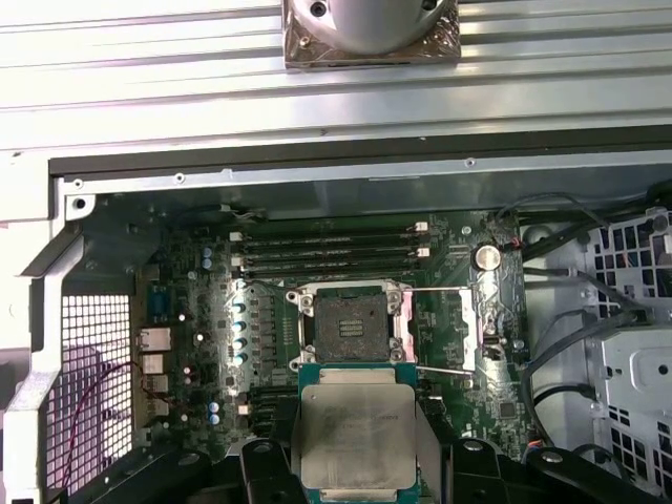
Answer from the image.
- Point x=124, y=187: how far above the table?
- 16.6 cm.
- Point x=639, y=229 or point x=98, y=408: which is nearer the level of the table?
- Point x=639, y=229.
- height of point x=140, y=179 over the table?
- 16.7 cm.
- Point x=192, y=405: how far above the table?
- 1.8 cm.
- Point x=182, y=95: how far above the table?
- 0.0 cm.
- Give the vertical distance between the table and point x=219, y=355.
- 1.6 cm.
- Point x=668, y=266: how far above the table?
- 8.7 cm.
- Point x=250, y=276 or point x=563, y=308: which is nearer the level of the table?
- Point x=563, y=308.
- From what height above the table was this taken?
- 35.8 cm.
